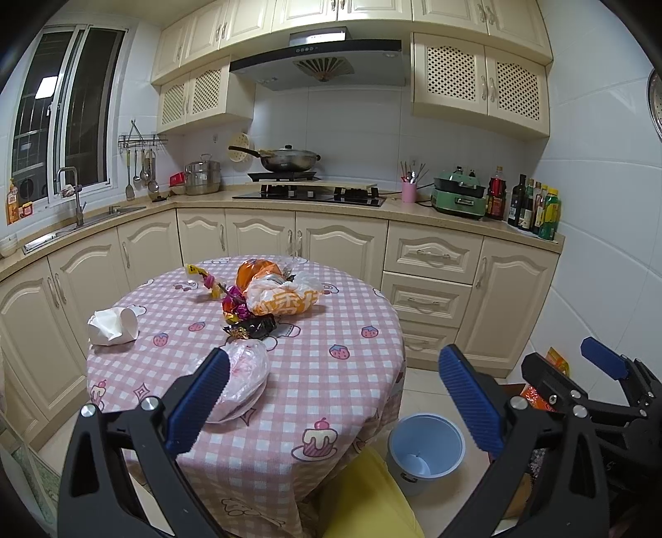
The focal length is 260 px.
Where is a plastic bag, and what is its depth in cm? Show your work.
Location: (288, 297)
Opposite edges: (282, 282), (286, 314)
Apparent size = √((286 − 282)² + (314 − 282)²) = 32 px
Real size ≈ 5.0 cm
Depth = focal length × real size / apparent size = 260 × 5.0 / 32 = 40.6 cm
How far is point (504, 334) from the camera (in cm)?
101.0
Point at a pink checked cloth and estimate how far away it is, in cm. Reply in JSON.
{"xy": [336, 378], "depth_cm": 29.1}
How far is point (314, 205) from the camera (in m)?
1.04
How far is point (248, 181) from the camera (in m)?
1.67
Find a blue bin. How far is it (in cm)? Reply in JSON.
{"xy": [426, 445], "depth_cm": 72.6}
